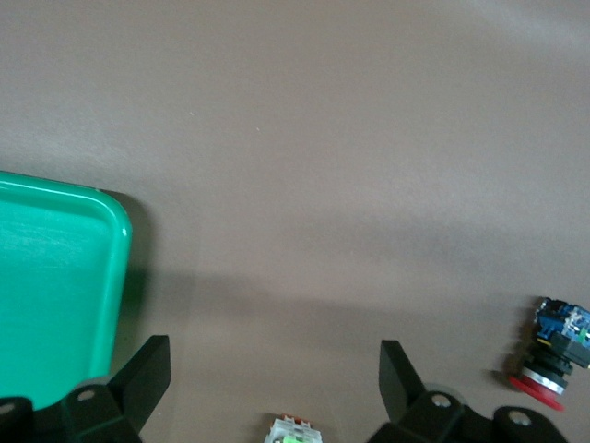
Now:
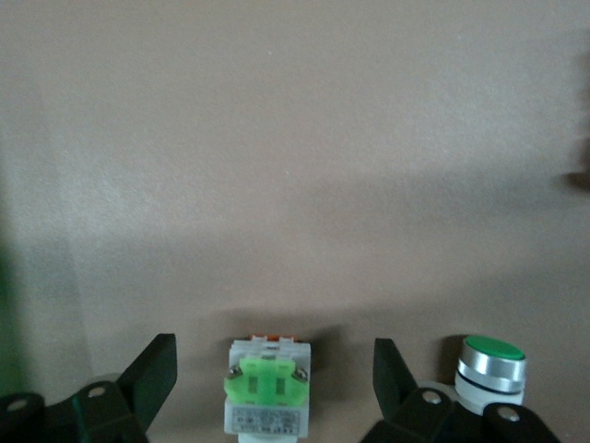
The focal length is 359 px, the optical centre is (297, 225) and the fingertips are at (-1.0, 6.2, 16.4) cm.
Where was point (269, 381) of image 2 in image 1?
out of view
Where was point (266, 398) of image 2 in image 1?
out of view
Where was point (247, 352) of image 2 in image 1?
[285, 431]
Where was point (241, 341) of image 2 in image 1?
[279, 420]
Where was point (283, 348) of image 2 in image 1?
[305, 432]
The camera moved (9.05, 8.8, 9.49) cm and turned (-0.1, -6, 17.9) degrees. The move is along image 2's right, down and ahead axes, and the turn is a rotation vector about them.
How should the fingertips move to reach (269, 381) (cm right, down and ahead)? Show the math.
Same point in image 1: out of view, so can't triangulate
Depth by eye ≈ 15.0 cm
Right of the camera = (x - centre x) · depth / focal length = (269 - 297) · 15.0 / 359 = -1.2 cm
Down from the camera = (y - centre y) · depth / focal length = (381 - 225) · 15.0 / 359 = 6.5 cm
Offset = (right, down, depth) - fingertips = (-1.2, 6.5, 15.0) - (-1.0, 6.2, 16.4) = (-0.2, 0.3, -1.4) cm
Between the fingers? yes
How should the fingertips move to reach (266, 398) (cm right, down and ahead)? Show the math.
Same point in image 1: out of view, so can't triangulate
Depth by eye ≈ 15.0 cm
Right of the camera = (x - centre x) · depth / focal length = (266 - 297) · 15.0 / 359 = -1.3 cm
Down from the camera = (y - centre y) · depth / focal length = (398 - 225) · 15.0 / 359 = 7.2 cm
Offset = (right, down, depth) - fingertips = (-1.3, 7.2, 15.0) - (-1.0, 6.2, 16.4) = (-0.3, 1.0, -1.4) cm
Between the fingers? yes
